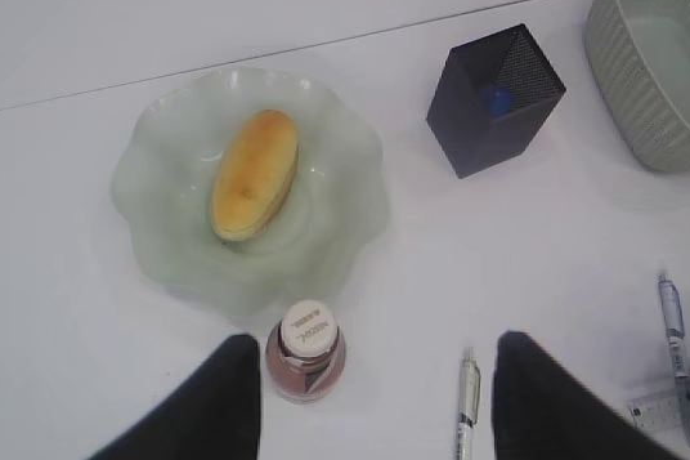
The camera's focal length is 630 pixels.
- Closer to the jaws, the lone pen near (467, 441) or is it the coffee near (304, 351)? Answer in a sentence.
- It's the coffee.
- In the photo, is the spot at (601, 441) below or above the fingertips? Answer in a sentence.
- The spot at (601, 441) appears below the fingertips in the photo.
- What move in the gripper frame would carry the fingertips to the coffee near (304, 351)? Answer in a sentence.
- It's 0.038 m left, 0.129 m down and 0.205 m forward.
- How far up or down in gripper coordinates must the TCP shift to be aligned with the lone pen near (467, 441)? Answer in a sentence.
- It's 0.271 m down.
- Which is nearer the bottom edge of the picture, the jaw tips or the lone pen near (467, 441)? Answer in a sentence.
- The lone pen near (467, 441) is nearer the bottom of the picture than the jaw tips.
